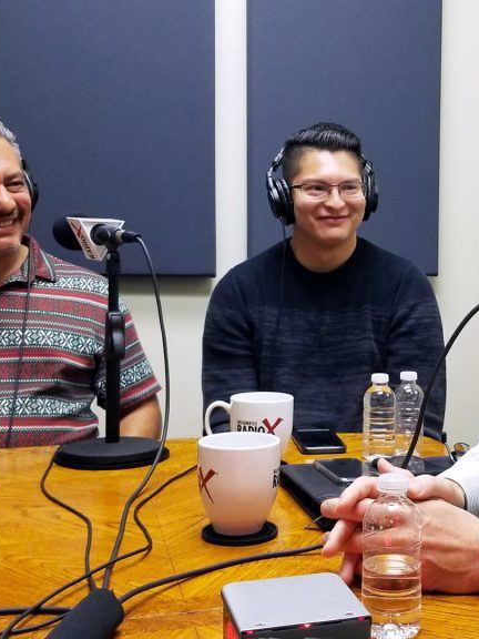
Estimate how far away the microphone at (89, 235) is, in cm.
149.1
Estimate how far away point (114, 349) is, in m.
1.47
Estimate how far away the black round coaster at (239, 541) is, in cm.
107.7
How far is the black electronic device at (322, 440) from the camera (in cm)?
160.4
